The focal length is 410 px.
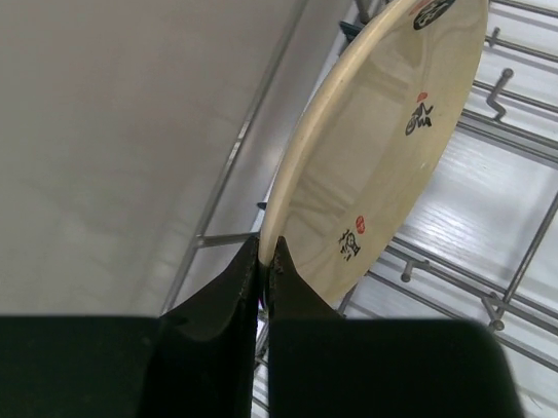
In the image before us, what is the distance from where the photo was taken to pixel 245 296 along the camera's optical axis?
92mm

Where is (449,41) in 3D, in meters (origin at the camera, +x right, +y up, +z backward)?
(0.071, 0.069, -0.163)

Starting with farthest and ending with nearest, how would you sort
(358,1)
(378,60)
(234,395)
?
1. (358,1)
2. (378,60)
3. (234,395)

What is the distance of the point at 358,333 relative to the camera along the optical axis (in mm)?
33

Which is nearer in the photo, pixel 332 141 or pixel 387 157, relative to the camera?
pixel 332 141

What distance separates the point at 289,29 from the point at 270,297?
0.407 feet

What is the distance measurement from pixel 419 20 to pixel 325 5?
5.64 inches

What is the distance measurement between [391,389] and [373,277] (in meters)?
0.267

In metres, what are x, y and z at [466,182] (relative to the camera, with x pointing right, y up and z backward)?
(0.128, 0.018, -0.274)

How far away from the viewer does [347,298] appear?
0.294 m

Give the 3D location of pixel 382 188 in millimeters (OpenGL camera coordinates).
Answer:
(54, 11, -210)

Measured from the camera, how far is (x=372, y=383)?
3.1 cm

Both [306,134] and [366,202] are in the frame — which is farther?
[366,202]

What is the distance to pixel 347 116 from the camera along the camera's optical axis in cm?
15.9

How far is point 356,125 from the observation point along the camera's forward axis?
0.168m

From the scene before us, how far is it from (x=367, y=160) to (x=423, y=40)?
0.059 metres

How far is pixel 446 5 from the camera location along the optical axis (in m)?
0.140

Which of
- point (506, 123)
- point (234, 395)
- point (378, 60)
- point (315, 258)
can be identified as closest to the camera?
point (234, 395)

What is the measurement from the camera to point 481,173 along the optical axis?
0.272m

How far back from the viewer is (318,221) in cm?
17.9

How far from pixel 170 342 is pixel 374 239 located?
0.619ft

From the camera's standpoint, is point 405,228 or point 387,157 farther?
point 405,228

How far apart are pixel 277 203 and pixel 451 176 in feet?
0.671
